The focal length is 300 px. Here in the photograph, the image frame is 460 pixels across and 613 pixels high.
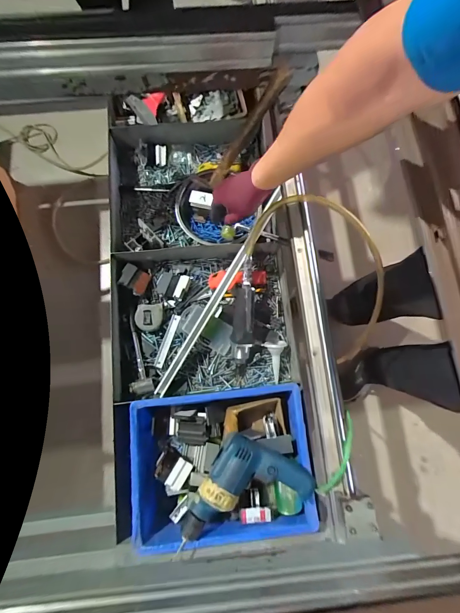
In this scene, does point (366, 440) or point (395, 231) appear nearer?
point (366, 440)

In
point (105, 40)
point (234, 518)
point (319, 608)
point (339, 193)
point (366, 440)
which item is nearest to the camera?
point (319, 608)

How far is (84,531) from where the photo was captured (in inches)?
29.88

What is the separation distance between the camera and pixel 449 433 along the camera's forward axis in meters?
1.163

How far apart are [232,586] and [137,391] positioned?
0.406 m

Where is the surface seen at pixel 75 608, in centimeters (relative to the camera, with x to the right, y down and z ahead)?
(-19.2, 37.6, 37.8)

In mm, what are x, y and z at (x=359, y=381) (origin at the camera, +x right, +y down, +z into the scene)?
(482, 280, 1136)

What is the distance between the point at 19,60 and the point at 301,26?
0.498 metres

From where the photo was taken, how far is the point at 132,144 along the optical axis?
829 mm

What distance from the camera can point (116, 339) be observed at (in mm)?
725

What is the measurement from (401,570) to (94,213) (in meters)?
1.517

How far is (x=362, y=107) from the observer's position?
1.071 feet

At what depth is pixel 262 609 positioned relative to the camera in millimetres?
351

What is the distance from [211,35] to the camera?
1.689ft

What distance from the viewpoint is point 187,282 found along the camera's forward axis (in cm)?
73.6

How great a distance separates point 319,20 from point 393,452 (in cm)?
131.2

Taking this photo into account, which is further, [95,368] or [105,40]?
[95,368]

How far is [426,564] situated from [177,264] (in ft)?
2.289

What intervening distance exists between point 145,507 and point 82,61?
856 millimetres

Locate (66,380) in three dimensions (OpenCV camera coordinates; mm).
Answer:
(-629, 284, 1173)

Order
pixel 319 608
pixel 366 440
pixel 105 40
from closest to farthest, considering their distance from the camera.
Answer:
pixel 319 608, pixel 105 40, pixel 366 440

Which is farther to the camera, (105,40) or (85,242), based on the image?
(85,242)

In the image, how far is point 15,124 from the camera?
1.434 meters
